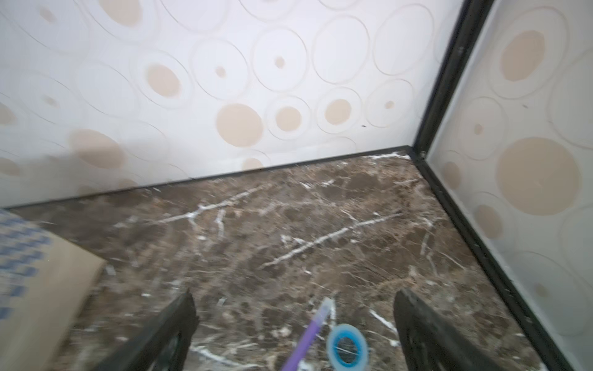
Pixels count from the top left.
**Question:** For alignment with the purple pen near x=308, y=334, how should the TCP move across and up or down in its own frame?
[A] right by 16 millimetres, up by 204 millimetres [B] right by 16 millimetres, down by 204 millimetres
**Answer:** B

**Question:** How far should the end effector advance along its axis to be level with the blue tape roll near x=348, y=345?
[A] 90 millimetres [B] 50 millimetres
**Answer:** A

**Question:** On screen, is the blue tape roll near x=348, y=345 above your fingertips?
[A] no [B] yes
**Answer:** A

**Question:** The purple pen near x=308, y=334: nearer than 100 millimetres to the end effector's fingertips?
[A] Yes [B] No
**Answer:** B

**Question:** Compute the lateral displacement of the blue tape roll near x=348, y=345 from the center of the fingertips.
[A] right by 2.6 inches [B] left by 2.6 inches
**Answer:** A

